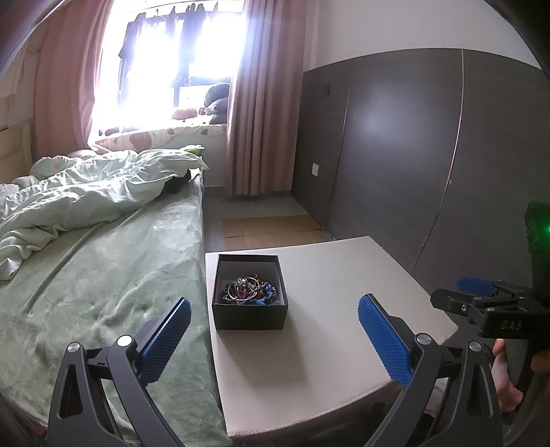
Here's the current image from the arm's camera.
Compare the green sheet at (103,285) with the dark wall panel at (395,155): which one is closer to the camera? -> the green sheet
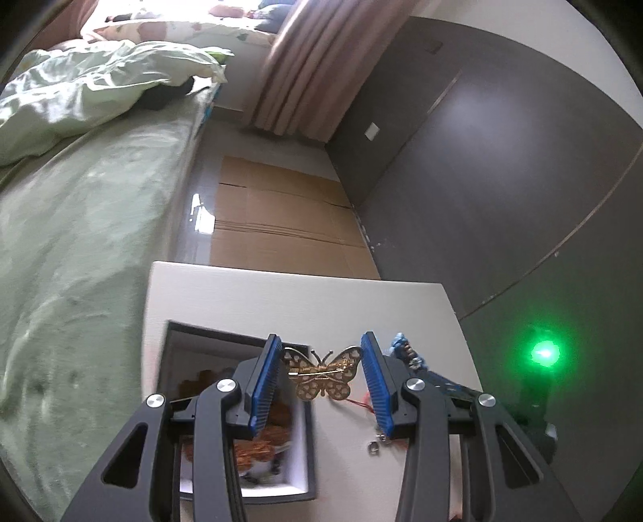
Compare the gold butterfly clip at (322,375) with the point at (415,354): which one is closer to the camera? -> the gold butterfly clip at (322,375)
